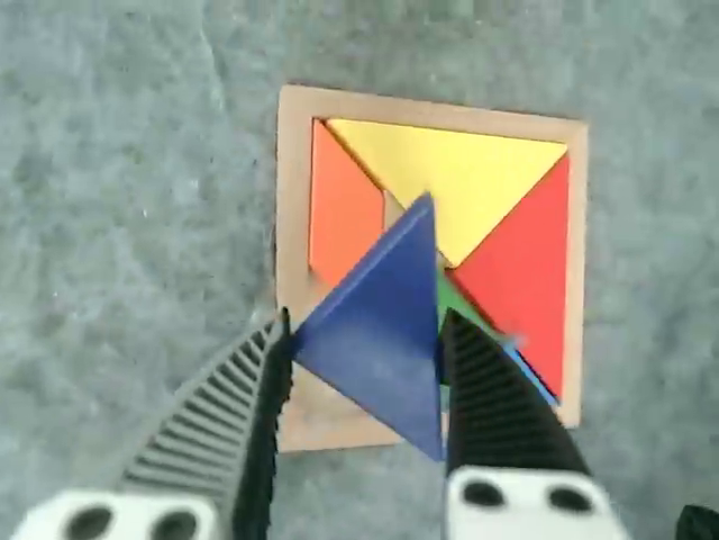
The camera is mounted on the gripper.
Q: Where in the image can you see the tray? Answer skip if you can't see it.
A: (433,107)
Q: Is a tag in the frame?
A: Nope
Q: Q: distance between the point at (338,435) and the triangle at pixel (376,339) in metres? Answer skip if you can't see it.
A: 0.073 metres
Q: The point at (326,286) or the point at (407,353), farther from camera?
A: The point at (326,286)
